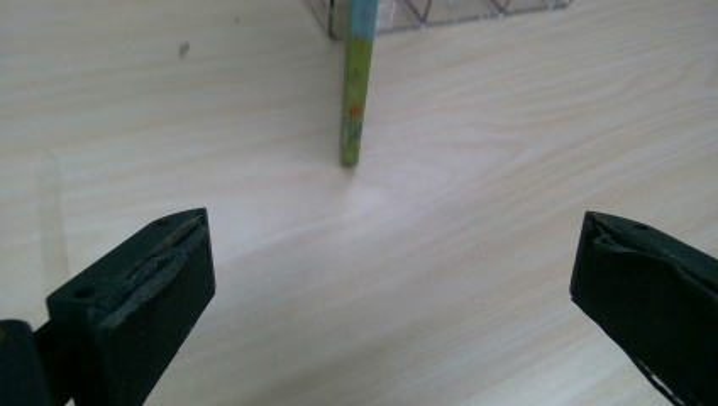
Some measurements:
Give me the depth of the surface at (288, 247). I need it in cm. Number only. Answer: 19
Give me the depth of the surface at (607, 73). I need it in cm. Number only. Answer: 30
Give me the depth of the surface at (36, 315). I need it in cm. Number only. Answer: 16
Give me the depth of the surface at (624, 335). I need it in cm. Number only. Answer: 7
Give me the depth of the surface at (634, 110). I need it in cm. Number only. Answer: 28
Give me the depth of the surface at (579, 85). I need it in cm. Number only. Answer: 28
